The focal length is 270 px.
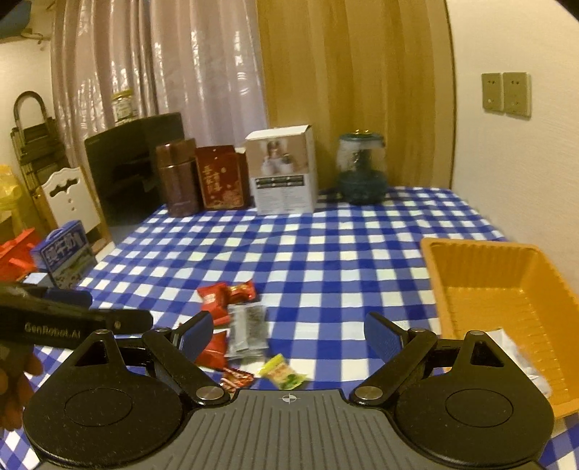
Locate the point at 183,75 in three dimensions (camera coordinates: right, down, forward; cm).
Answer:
(-63.3, -105.6, 130.1)

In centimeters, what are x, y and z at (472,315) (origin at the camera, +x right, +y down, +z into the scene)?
(23.9, 8.6, 28.5)

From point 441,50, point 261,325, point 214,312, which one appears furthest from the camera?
point 441,50

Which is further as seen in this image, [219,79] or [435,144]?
[219,79]

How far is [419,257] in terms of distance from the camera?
16.30 inches

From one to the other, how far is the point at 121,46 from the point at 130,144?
115.9 centimetres

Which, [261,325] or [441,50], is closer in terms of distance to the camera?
[261,325]

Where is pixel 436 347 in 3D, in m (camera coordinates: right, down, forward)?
(0.050, 0.033, 0.077)

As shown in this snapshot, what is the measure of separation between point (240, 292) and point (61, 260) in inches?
31.31

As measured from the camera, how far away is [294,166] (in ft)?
1.831

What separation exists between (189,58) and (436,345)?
69.74 inches

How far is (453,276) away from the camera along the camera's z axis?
33.2cm

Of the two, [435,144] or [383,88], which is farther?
[435,144]

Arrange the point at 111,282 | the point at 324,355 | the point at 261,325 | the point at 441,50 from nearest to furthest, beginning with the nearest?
the point at 324,355
the point at 261,325
the point at 111,282
the point at 441,50

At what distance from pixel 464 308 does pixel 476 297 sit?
37mm

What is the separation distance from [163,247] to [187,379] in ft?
1.745

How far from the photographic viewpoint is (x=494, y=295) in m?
0.306

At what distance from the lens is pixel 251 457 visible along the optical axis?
38mm

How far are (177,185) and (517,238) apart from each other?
78.0cm

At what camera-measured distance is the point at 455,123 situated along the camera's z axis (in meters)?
0.583

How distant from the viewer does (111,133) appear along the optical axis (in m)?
0.747

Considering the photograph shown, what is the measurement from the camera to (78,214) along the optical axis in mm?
1182

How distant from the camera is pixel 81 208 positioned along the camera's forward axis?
120.1cm
